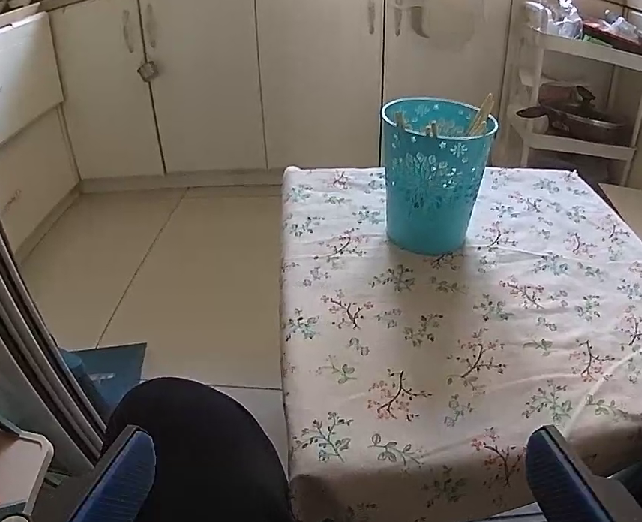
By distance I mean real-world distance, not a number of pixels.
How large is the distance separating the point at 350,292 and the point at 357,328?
0.056m

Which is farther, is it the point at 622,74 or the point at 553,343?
the point at 622,74

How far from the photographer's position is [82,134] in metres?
1.463

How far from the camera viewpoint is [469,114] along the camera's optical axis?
1.740 ft

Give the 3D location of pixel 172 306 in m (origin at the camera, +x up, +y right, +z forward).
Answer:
(-0.110, -0.378, 1.134)

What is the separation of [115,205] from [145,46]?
57.9cm

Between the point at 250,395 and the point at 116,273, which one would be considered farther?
the point at 116,273

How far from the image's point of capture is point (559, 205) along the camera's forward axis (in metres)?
0.642

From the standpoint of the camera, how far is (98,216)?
149.6cm

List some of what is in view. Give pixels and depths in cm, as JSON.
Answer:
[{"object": "teal basket", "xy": [436, 188], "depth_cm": 48.5}]

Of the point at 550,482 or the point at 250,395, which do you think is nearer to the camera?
the point at 550,482

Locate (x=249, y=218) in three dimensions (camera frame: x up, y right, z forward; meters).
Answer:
(0.135, -0.223, 1.429)

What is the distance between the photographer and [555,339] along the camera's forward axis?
0.425m

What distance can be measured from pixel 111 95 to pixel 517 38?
4.240ft

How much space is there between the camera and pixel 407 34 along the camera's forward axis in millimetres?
1218

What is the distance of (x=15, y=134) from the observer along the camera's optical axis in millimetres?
1170

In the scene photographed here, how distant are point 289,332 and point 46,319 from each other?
97.3 centimetres

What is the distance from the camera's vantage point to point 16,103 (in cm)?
112.9
